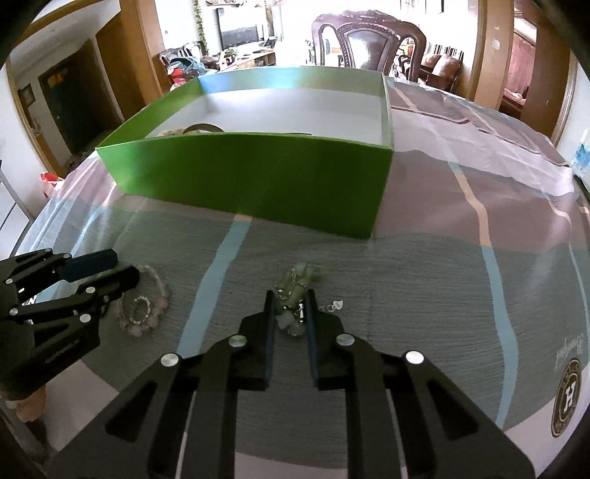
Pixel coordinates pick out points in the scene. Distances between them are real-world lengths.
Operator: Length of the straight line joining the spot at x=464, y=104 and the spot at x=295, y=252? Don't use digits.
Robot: Fifty-seven centimetres
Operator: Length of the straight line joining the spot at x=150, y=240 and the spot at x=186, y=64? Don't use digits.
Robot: Three hundred fifteen centimetres
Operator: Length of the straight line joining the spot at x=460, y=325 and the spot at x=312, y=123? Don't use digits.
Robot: Twenty-six centimetres
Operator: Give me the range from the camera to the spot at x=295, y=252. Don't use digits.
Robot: Fifteen centimetres
